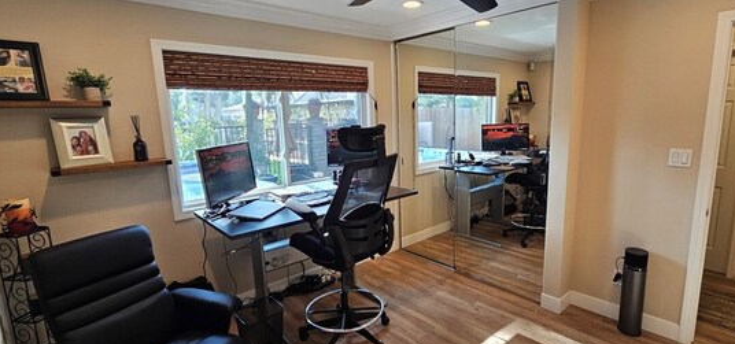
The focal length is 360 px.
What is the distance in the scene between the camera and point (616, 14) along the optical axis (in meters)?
2.26

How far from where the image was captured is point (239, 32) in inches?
111

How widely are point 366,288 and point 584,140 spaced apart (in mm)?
2108

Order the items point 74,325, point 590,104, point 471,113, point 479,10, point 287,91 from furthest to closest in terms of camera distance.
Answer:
1. point 471,113
2. point 287,91
3. point 590,104
4. point 479,10
5. point 74,325

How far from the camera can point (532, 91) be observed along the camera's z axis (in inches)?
170

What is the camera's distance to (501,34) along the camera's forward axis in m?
3.67

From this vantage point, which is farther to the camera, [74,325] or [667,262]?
[667,262]

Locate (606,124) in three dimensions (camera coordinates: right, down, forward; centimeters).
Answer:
(164, -33, 238)

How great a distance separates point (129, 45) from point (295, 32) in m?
1.20

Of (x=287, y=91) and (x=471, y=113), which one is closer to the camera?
(x=287, y=91)

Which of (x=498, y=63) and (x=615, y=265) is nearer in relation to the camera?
(x=615, y=265)

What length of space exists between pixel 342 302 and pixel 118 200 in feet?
5.22

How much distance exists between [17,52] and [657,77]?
3.65 meters

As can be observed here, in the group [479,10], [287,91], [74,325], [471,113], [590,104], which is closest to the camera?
[74,325]

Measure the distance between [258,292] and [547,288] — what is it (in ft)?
7.00

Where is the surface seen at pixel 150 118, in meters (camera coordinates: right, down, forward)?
(-1.43, -0.35, 2.51)

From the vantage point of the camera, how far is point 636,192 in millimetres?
2303

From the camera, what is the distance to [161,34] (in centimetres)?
249

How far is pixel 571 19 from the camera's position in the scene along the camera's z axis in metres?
2.30

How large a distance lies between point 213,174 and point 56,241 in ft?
3.06

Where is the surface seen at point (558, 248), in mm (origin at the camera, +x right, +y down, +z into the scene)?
(1410, 564, 2583)

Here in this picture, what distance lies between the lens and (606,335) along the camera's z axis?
7.61 ft

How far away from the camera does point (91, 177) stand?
92.7 inches
